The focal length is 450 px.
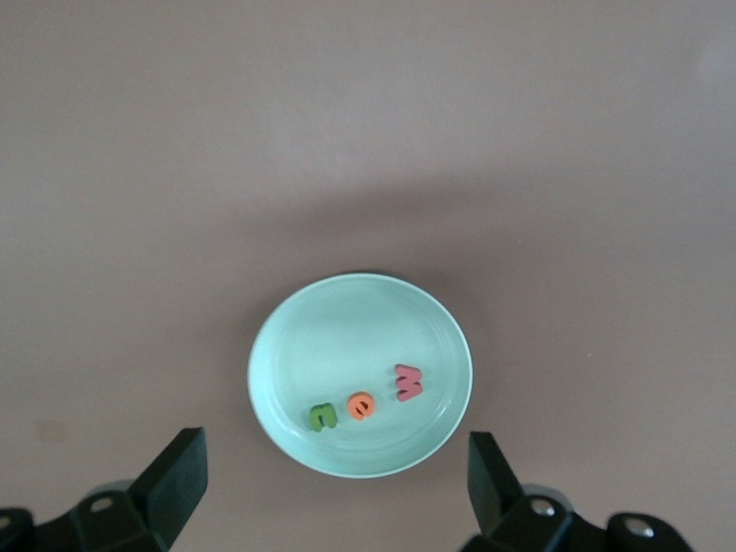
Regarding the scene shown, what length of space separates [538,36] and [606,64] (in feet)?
0.202

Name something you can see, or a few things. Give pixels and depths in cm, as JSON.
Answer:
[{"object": "green plate", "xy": [346, 334], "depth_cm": 40.8}]

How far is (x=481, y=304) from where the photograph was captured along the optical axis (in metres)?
0.407

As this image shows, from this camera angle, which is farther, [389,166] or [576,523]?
[389,166]

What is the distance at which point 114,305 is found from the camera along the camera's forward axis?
0.402 metres

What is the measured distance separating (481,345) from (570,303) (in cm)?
9.1

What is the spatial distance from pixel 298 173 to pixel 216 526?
371 millimetres

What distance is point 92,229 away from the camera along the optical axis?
385 mm

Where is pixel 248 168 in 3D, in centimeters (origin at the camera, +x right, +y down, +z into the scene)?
(-10.3, -9.2, 37.5)

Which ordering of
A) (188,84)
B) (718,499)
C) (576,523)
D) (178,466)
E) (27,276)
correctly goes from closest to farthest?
1. (576,523)
2. (178,466)
3. (188,84)
4. (27,276)
5. (718,499)

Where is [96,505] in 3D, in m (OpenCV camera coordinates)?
(-0.065, 0.054, 0.104)

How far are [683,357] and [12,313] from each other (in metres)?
0.629

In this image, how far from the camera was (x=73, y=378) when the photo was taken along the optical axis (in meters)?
0.419

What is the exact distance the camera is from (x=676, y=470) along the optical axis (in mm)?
451

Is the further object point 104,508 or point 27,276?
point 27,276

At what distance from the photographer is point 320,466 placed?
41.7cm

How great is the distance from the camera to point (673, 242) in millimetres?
395

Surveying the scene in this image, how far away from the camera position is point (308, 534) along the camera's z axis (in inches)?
18.28
